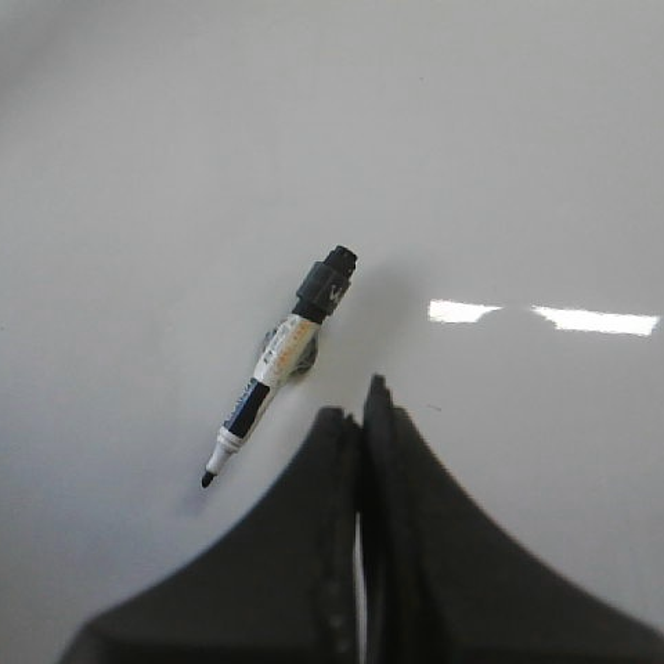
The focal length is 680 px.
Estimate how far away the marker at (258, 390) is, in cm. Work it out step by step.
Physical size ≈ 13.7 cm
Edge pixels: (202, 481), (347, 249)
Size in pixels = √((347 - 202)² + (481 - 249)²) = 274 px
Distance from the camera = focal length × physical size / size in pixels = 680 × 13.7 / 274 = 34.0 cm
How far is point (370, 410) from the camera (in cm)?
12.6
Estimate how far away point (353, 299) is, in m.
0.368
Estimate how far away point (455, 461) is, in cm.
35.8
